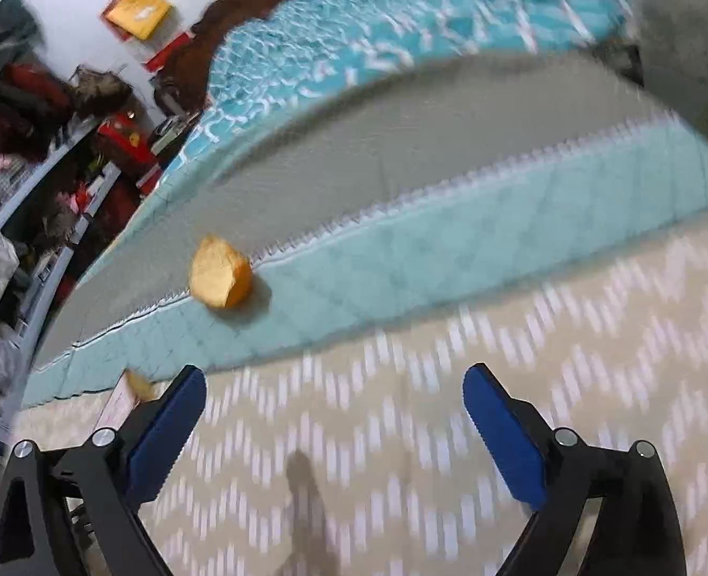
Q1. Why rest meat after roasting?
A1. Resting helps the meat hold on to its juices when it is cut.

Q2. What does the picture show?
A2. A two-fingered gripper reaches over layered patterned fabrics with a small yellow-orange object on them, with cluttered shelves in the background.

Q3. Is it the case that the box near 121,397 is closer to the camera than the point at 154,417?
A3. No.

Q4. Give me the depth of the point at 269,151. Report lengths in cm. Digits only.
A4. 37.6

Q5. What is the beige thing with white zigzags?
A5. A patterned cloth or sheet

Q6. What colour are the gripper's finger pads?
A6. The gripper's finger pads are blue.

